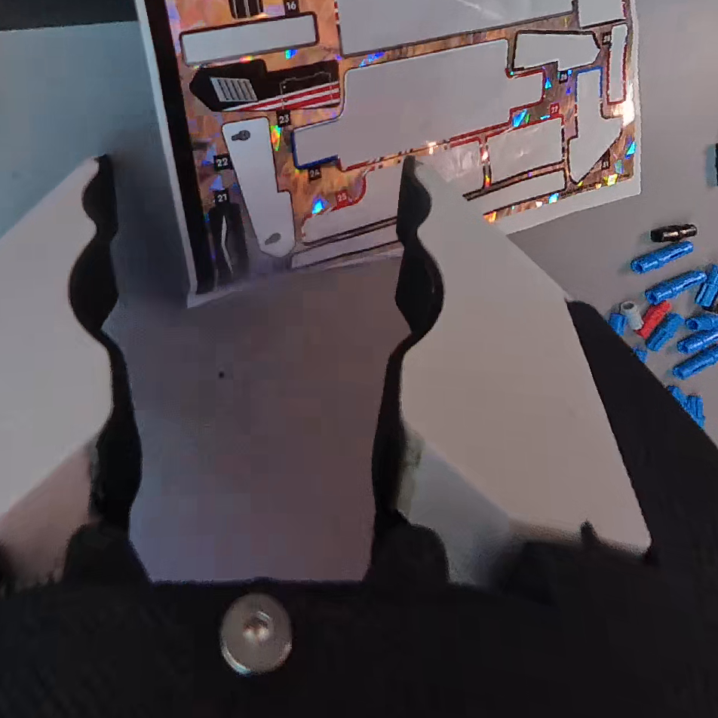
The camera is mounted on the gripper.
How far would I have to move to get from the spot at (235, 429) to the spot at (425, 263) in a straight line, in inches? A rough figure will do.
approximately 4 inches
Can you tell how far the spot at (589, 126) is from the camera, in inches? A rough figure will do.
approximately 8 inches
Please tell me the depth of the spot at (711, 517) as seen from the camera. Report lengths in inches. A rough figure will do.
approximately 3 inches
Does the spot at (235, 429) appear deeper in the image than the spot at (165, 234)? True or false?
true
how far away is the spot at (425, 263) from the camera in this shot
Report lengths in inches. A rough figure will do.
approximately 4 inches
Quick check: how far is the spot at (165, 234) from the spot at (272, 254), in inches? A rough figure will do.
approximately 1 inch
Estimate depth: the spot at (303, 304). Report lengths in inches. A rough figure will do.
approximately 7 inches
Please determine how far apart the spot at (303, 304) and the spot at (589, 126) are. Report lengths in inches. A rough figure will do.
approximately 4 inches
